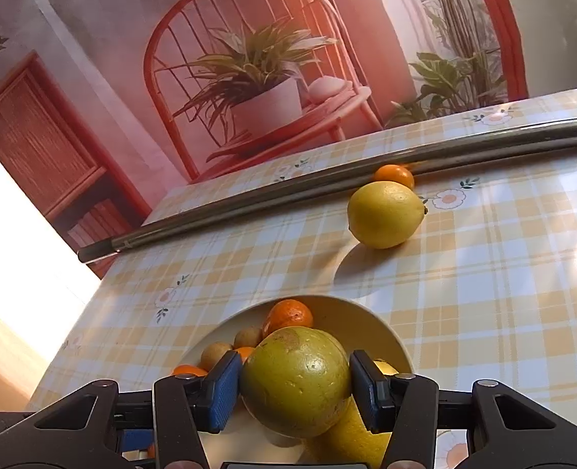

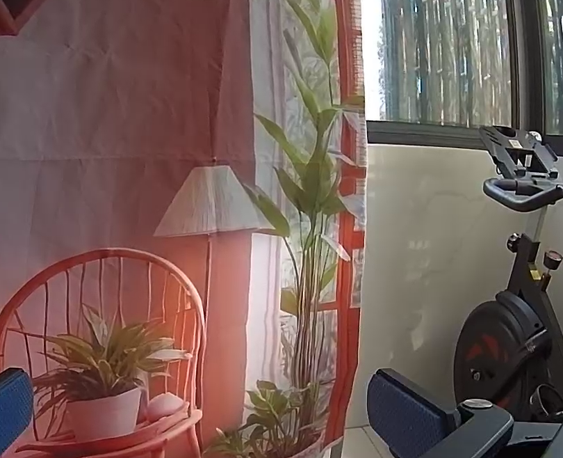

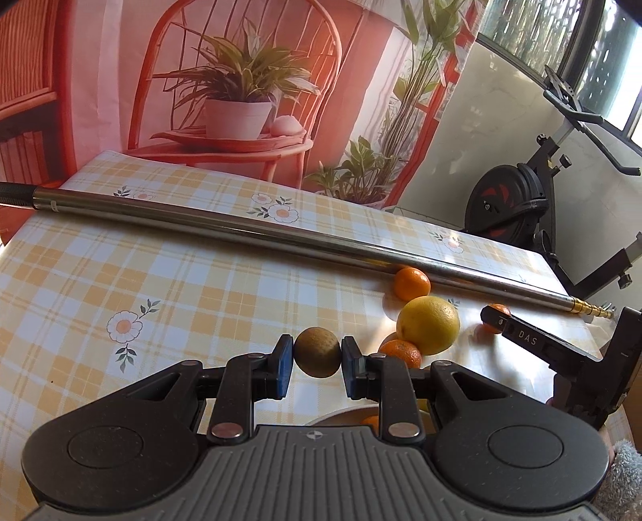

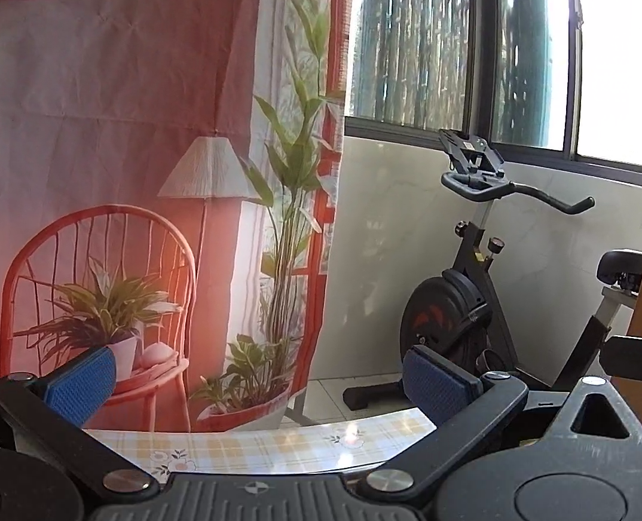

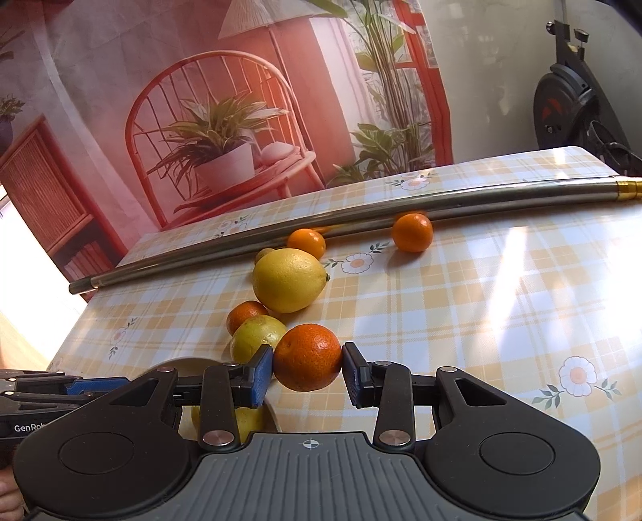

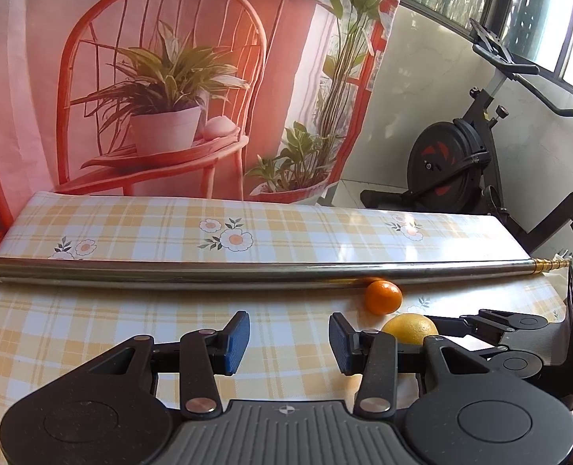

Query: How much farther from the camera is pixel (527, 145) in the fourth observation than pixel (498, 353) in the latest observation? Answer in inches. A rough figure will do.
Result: 61 inches.
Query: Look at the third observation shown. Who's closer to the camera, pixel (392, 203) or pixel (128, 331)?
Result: Pixel (128, 331).
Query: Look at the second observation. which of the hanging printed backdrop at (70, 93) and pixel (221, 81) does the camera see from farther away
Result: Pixel (221, 81).
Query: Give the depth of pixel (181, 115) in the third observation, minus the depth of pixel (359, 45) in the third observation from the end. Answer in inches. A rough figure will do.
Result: -49 inches.
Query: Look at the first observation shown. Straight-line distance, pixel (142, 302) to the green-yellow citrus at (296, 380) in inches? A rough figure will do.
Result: 15 inches.
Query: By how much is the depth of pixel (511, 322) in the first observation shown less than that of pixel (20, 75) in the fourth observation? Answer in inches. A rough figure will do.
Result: 11 inches.
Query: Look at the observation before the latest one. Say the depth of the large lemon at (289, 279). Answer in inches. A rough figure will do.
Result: 9 inches.
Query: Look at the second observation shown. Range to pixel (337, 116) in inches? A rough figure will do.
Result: 46 inches.
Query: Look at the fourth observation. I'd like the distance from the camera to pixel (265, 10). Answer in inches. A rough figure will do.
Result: 34 inches.
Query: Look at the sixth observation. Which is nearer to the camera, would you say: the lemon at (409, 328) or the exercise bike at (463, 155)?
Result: The lemon.
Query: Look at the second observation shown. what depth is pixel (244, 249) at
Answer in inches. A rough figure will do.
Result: 40 inches.
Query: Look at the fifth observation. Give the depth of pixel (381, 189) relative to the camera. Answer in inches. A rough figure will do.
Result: 15 inches.
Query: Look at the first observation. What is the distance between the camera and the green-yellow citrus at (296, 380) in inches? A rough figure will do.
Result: 5 inches.
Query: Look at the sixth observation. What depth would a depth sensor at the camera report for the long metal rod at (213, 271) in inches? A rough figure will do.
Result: 11 inches.
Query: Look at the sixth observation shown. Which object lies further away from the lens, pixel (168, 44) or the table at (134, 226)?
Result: Pixel (168, 44).
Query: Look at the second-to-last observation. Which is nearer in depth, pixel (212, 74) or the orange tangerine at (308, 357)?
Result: The orange tangerine at (308, 357).
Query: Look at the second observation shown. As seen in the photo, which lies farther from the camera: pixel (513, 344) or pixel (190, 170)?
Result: Pixel (513, 344).
